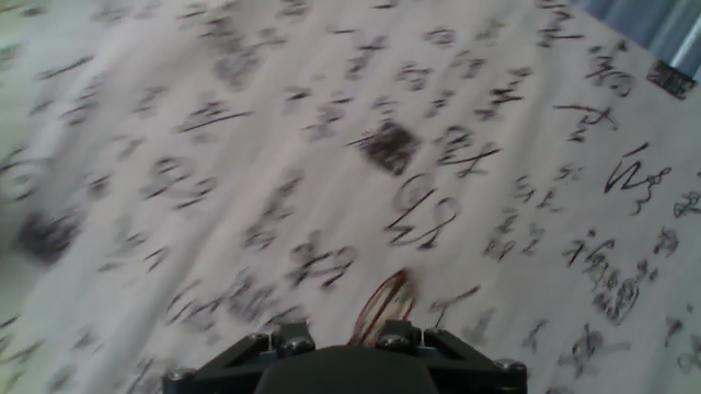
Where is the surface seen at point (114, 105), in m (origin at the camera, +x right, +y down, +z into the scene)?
(-0.150, -0.054, 0.313)

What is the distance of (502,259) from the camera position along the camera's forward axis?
0.330 m

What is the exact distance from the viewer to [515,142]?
12.92 inches

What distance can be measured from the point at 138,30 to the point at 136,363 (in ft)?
0.696

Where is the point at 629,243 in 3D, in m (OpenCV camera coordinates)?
(0.186, 0.035, 0.335)

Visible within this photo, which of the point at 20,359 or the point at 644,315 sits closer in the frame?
the point at 20,359

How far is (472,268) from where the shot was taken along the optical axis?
1.079 ft

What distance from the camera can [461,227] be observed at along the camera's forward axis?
1.076 feet

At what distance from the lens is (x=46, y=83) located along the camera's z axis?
0.310 meters

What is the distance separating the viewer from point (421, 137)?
1.066 ft

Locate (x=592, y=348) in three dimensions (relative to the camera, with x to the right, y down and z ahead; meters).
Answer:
(0.161, 0.106, 0.336)

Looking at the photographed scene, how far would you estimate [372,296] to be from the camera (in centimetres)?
32.5

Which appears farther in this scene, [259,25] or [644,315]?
[644,315]

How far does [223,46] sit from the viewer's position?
315mm

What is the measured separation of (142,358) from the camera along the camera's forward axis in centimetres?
32.0

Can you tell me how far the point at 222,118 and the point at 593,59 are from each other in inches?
9.67

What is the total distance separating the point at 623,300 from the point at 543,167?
0.106 m

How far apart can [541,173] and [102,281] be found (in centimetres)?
29.4

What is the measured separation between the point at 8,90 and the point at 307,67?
7.33 inches

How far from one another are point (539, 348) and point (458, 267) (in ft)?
0.256
